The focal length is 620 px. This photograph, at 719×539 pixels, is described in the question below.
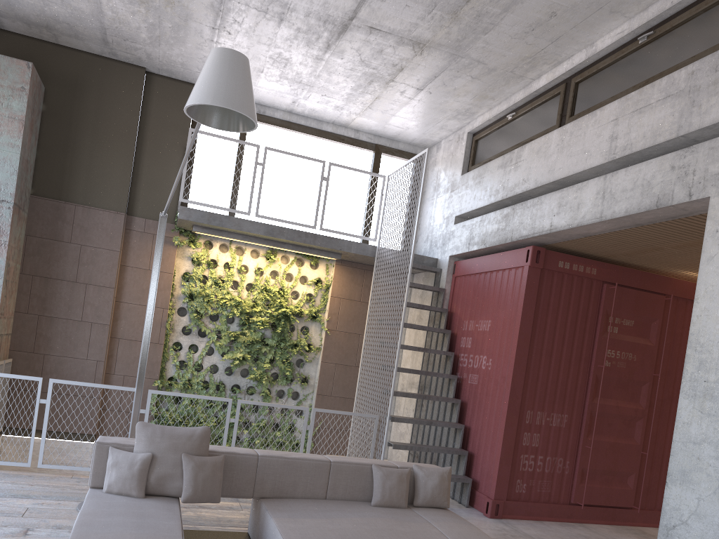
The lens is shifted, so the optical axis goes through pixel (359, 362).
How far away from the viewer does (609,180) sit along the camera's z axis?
5.62 metres

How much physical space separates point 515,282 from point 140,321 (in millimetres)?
5082

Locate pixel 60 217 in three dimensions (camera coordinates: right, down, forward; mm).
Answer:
(-3931, -1905, 8083)

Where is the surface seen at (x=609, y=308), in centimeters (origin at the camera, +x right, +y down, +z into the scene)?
(293, -63, 723)

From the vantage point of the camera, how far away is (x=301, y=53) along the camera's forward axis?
726cm

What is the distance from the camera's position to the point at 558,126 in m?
6.65

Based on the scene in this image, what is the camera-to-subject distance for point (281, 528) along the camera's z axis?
429 centimetres

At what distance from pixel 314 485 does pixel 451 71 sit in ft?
16.6

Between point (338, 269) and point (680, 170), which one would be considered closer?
point (680, 170)

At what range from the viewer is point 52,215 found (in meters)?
8.05

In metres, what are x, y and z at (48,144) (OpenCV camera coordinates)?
(-4.05, -2.82, 8.00)

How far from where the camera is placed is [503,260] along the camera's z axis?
741 centimetres

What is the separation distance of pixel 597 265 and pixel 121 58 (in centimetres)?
666

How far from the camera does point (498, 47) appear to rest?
6.48m

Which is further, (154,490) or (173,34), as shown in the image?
(173,34)

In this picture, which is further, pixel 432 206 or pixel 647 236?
pixel 432 206

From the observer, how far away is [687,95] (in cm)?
488

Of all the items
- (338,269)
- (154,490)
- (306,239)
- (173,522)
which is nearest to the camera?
(173,522)

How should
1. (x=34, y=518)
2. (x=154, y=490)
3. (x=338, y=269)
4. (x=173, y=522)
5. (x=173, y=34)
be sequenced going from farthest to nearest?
(x=338, y=269) > (x=173, y=34) > (x=34, y=518) > (x=154, y=490) > (x=173, y=522)

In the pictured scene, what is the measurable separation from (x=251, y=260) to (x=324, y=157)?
1944mm

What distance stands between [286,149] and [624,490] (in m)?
6.63

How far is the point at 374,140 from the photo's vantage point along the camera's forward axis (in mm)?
9605

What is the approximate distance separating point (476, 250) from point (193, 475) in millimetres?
4931
